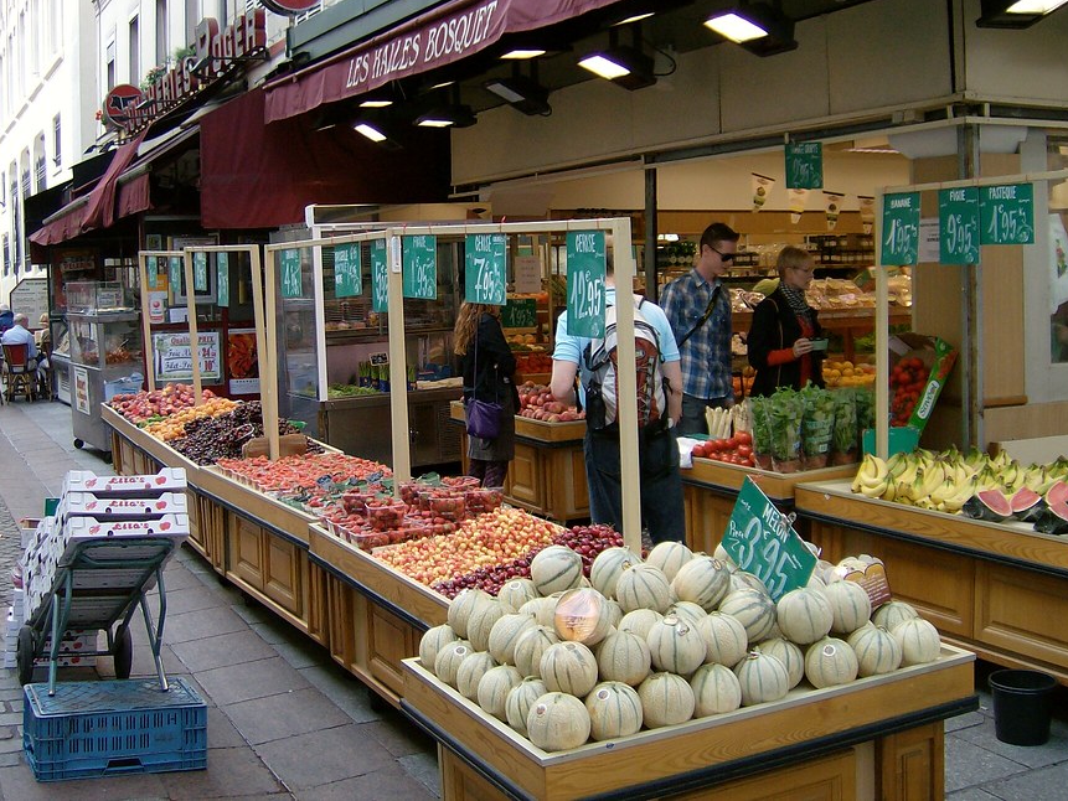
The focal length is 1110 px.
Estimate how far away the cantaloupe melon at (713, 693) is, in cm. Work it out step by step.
Opposite edges: (716, 663), (716, 715)
Actual size ≈ 15.3 cm
Size in pixels = 715 − 663 = 52 px
Distance = focal length × actual size ÷ size in pixels = 1110 × 15.3 ÷ 52 = 326.6 cm
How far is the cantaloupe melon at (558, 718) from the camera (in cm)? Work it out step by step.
Opposite edges: (526, 722), (590, 722)
Actual size ≈ 17.7 cm
Size in pixels = 590 − 526 = 64 px
Distance = focal length × actual size ÷ size in pixels = 1110 × 17.7 ÷ 64 = 307.0 cm
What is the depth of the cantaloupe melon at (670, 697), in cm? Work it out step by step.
Opposite edges: (639, 700), (695, 700)
Actual size ≈ 16.0 cm
Size in pixels = 695 − 639 = 56 px
Distance = focal length × actual size ÷ size in pixels = 1110 × 16.0 ÷ 56 = 317.1 cm
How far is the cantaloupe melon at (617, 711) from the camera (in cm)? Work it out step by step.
Opposite edges: (614, 681), (614, 739)
Actual size ≈ 16.3 cm
Size in pixels = 739 − 681 = 58 px
Distance = focal length × actual size ÷ size in pixels = 1110 × 16.3 ÷ 58 = 311.9 cm
